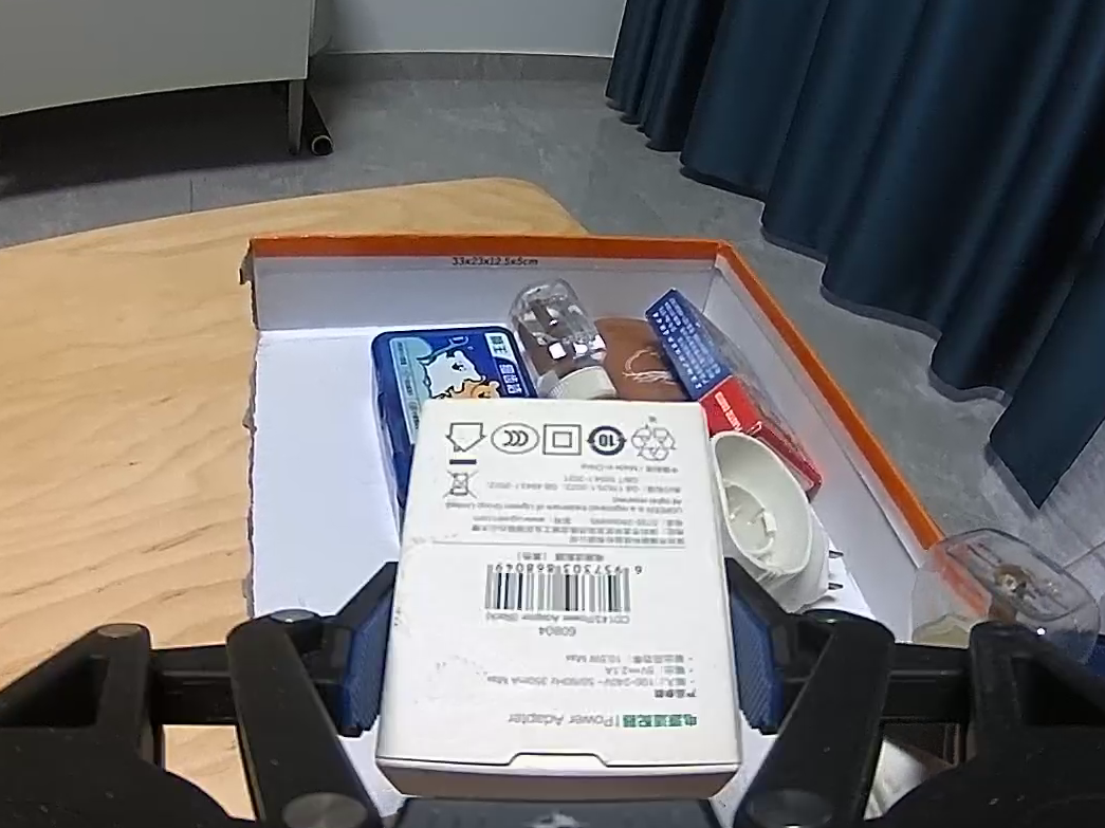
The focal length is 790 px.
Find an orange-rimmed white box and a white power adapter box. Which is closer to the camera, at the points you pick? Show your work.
Orange-rimmed white box: at (326, 294), depth ~ 33.8 cm
White power adapter box: at (560, 647), depth ~ 12.2 cm
Comparison: 12.2 < 33.8
Answer: white power adapter box
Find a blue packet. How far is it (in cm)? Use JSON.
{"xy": [472, 361], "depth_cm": 30.0}
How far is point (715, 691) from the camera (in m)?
0.117
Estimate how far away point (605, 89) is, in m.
1.850
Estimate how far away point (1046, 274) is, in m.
0.943
